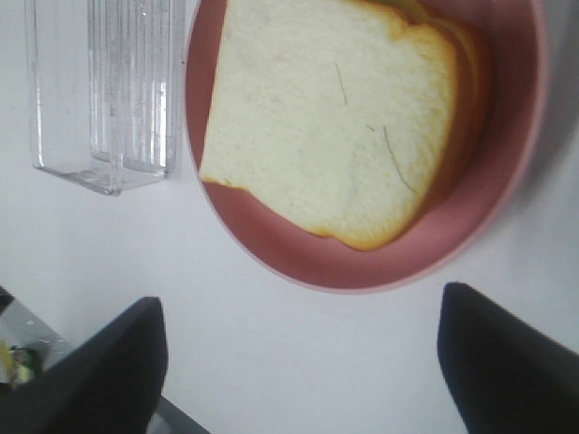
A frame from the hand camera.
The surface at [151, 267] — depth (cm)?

approximately 41.0 centimeters

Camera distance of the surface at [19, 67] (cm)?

approximately 51.7 centimeters

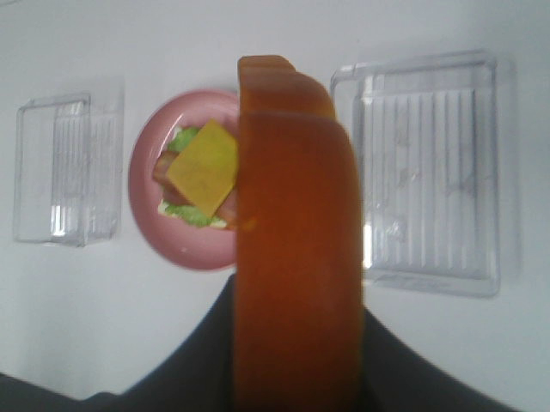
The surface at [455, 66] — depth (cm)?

approximately 38.7 centimeters

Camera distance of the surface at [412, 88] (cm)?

approximately 40.1 centimeters

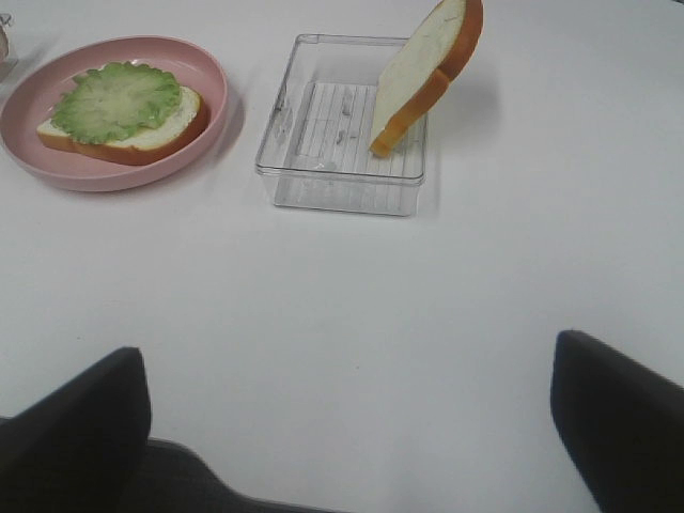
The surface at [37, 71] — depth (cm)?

approximately 52.9 centimeters

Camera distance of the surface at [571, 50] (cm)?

approximately 57.0 centimeters

